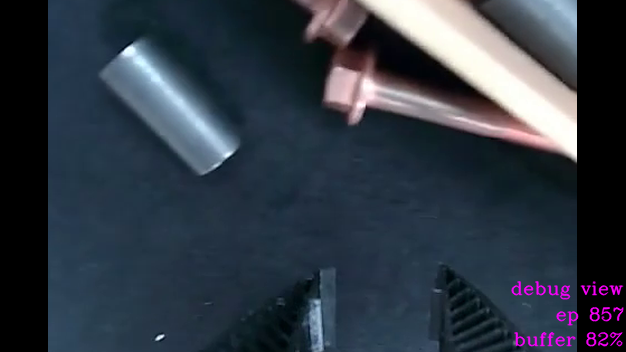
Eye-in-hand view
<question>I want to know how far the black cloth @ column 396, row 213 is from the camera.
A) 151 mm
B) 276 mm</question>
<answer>A</answer>
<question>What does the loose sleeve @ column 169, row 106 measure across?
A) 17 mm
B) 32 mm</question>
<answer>A</answer>
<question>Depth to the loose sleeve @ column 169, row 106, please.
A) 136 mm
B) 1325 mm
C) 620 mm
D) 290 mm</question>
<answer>A</answer>
